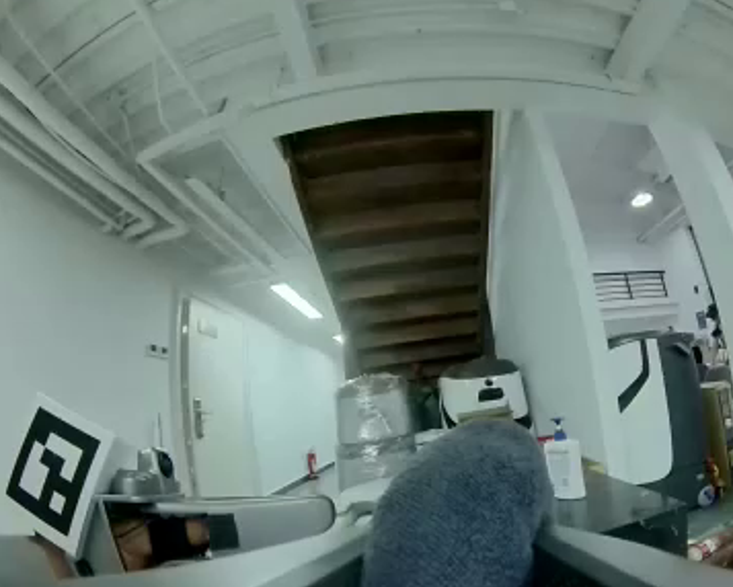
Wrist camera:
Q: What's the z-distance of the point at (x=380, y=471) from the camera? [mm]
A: 1695
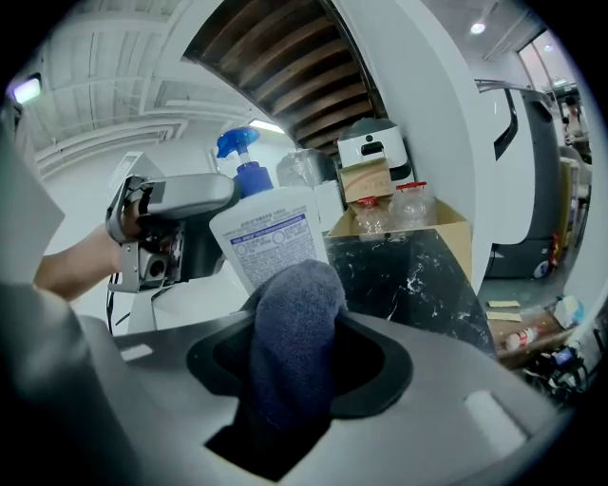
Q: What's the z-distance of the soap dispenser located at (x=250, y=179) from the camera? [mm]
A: 101
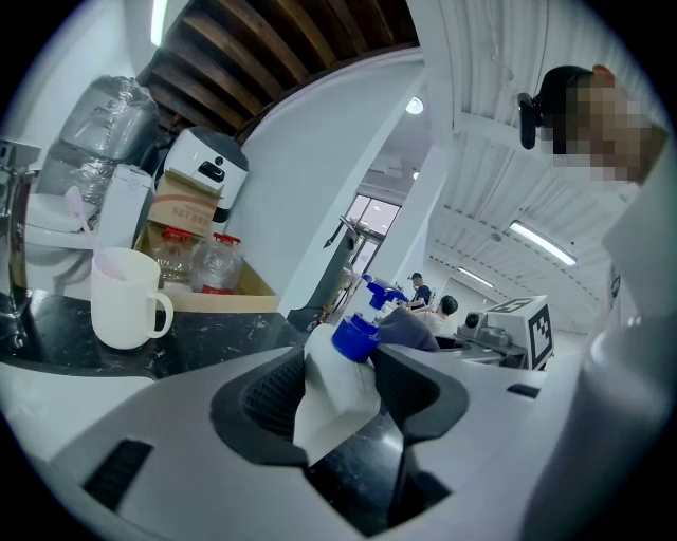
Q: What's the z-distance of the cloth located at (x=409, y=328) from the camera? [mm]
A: 129
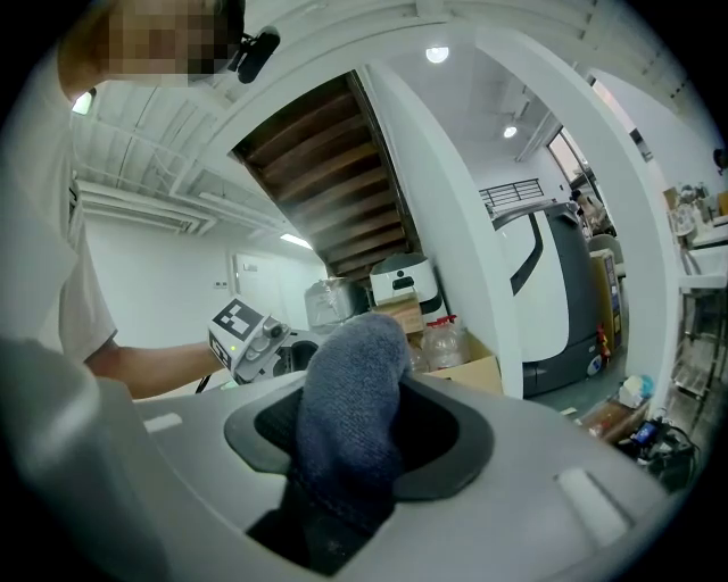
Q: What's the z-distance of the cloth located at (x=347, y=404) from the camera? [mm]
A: 67
